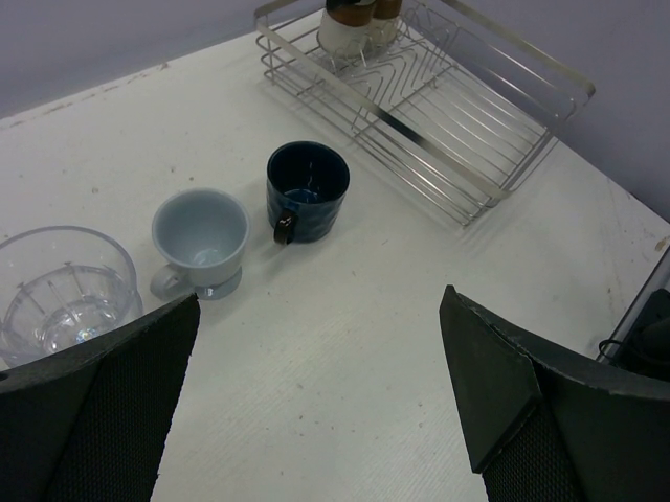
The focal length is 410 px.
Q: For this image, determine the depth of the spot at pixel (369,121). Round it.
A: 59 cm
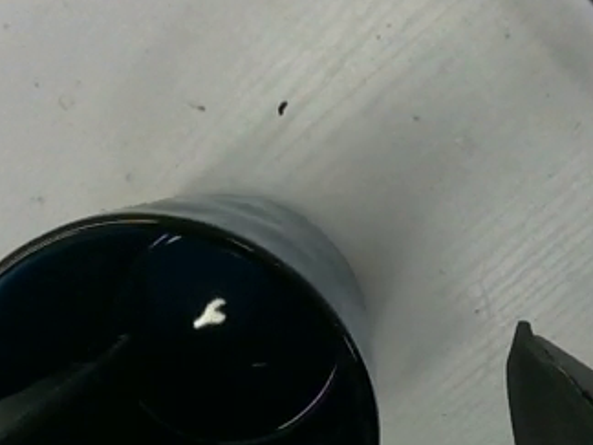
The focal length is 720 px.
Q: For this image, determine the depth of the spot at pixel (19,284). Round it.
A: 15 cm
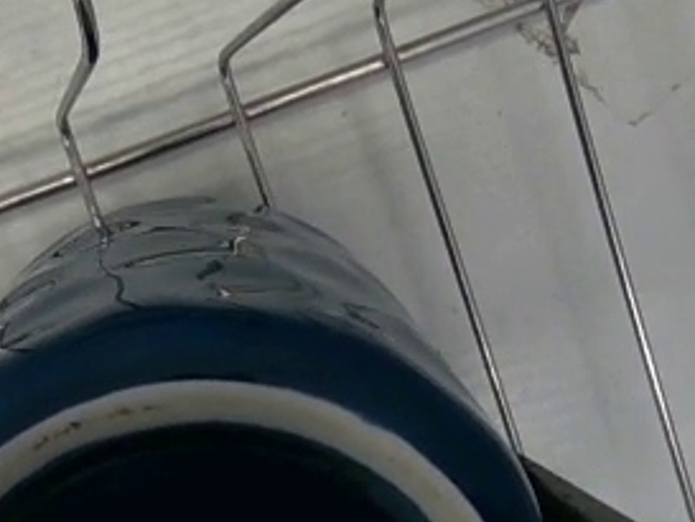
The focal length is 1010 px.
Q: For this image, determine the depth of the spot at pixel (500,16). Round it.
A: 22 cm
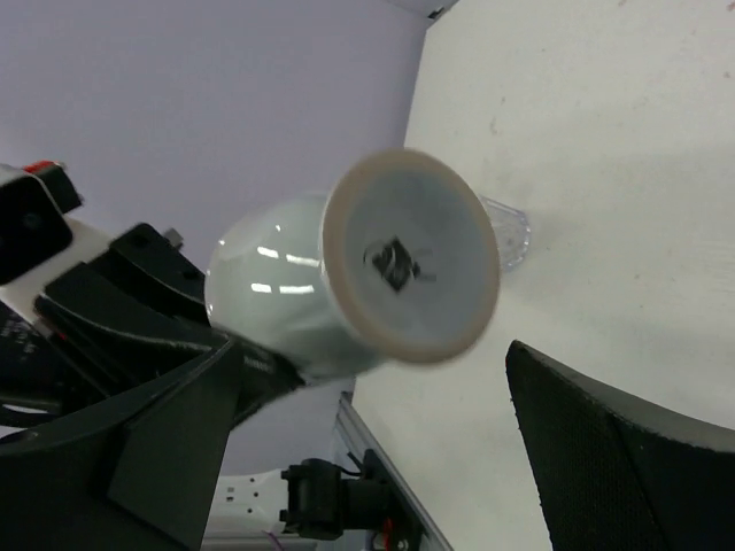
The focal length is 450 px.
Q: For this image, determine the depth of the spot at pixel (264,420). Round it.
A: 85 cm
